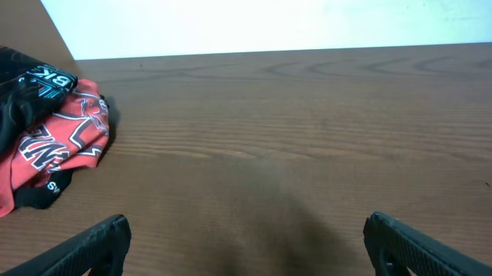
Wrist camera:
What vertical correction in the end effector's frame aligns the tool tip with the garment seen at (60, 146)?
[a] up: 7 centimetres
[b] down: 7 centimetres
[b]
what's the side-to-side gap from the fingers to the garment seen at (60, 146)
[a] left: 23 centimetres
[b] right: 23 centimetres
[a]
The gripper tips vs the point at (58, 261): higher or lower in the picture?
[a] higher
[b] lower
[a]
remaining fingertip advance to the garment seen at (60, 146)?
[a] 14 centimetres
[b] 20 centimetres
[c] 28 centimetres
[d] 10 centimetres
[b]
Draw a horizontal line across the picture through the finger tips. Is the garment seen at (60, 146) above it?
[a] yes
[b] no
[a]
